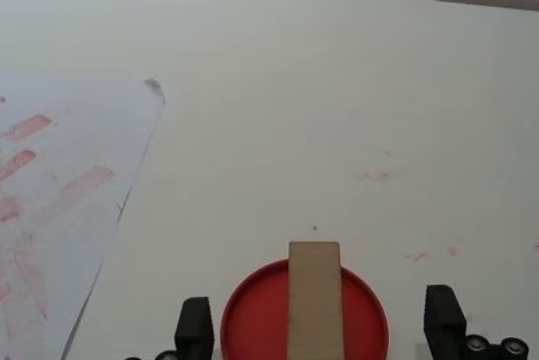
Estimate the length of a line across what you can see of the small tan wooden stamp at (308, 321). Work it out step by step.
Physical size ≈ 1.9 cm
Opposite edges: (287, 321), (342, 321)
Size in the image = 342 − 287 = 55 px
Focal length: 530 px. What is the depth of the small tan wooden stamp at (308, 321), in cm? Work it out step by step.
Distance = focal length × physical size ÷ size in the image = 530 × 1.9 ÷ 55 = 18.3 cm
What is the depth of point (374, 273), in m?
0.233
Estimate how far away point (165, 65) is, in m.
0.330
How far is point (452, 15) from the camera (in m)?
0.366
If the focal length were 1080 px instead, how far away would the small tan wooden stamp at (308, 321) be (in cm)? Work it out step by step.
Distance = focal length × physical size ÷ size in the image = 1080 × 1.9 ÷ 55 = 37.3 cm
